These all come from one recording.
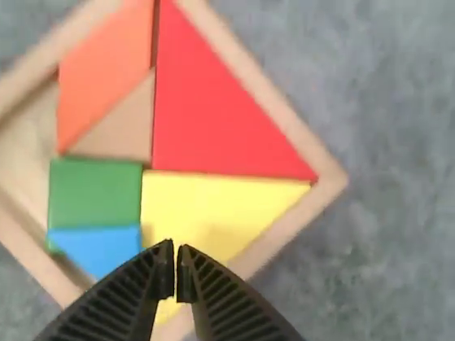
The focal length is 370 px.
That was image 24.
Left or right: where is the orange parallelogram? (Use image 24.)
left
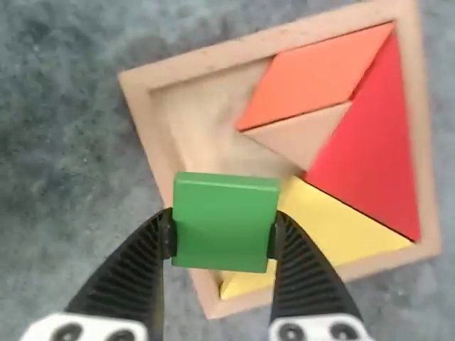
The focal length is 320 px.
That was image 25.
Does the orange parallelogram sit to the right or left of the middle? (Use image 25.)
right
